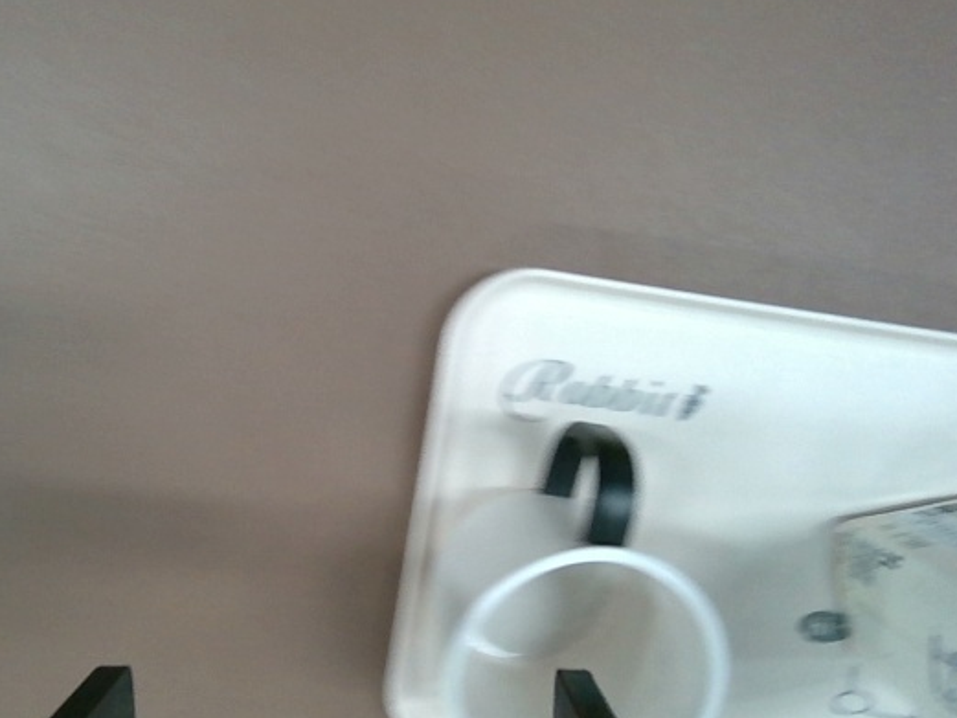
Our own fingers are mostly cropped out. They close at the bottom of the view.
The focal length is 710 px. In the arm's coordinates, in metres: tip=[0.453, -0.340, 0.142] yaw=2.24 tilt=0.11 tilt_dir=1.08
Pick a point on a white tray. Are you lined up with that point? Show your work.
White tray: pixel (776, 423)
Spot straight below the gripper: (348, 516)
Gap right in the picture ≈ 0.185 m
Gap up in the picture ≈ 0.037 m
Picture right, in the arm's axes = (cos(yaw), sin(yaw)) = (cos(2.24), sin(2.24)) = (-0.620, 0.784)
Picture up, in the arm's axes = (-sin(yaw), cos(yaw)) = (-0.784, -0.620)
Move = gap right · picture right + gap up · picture up = 0.185 · (-0.620, 0.784) + 0.037 · (-0.784, -0.620) = (-0.144, 0.122) m
Target = tip + move = (0.453, -0.340) + (-0.144, 0.122) = (0.309, -0.218) m
Length of the move = √((-0.144)² + 0.122²) = 0.189 m
Lined up (within 0.02 m)? 0.189 ≥ 0.02, so no
